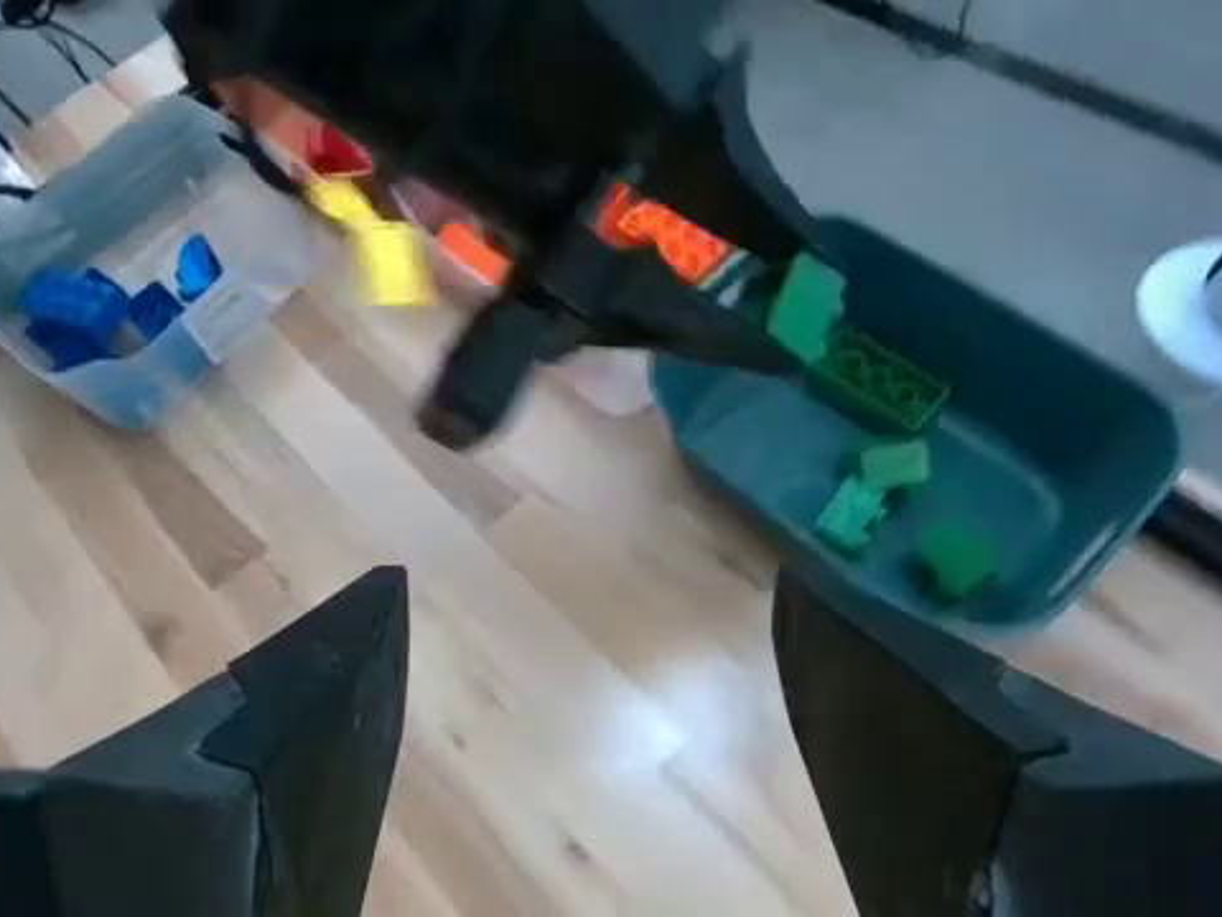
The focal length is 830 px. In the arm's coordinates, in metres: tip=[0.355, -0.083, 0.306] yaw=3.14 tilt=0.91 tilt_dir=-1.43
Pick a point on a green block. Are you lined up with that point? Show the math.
Green block: pixel (846, 520)
Spot straight below the gripper: (653, 848)
Error right in the image ≈ 0.104 m
Error up in the image ≈ 0.136 m
Image right, in the arm's axes = (cos(yaw), sin(yaw)) = (cos(3.14), sin(3.14)) = (-1.000, 0.002)
Image up, in the arm's axes = (-sin(yaw), cos(yaw)) = (-0.002, -1.000)
Move = error right × image right + error up × image up = 0.104 × (-1.000, 0.002) + 0.136 × (-0.002, -1.000) = (-0.104, -0.136) m
Goal = tip + move = (0.355, -0.083) + (-0.104, -0.136) = (0.251, -0.219) m
Distance to move = √((-0.104)² + (-0.136)²) = 0.171 m
Lined up (within 0.02 m)? 0.171 ≥ 0.02, so no
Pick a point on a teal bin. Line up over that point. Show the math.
Teal bin: pixel (1050, 436)
Spot straight below the gripper: (653, 848)
Error right in the image ≈ 0.210 m
Error up in the image ≈ 0.176 m
Image right, in the arm's axes = (cos(yaw), sin(yaw)) = (cos(3.14), sin(3.14)) = (-1.000, 0.002)
Image up, in the arm's axes = (-sin(yaw), cos(yaw)) = (-0.002, -1.000)
Move = error right × image right + error up × image up = 0.210 × (-1.000, 0.002) + 0.176 × (-0.002, -1.000) = (-0.210, -0.176) m
Goal = tip + move = (0.355, -0.083) + (-0.210, -0.176) = (0.145, -0.259) m
Distance to move = √((-0.210)² + (-0.176)²) = 0.274 m
Lined up before moving (within 0.02 m)? 0.274 ≥ 0.02, so no
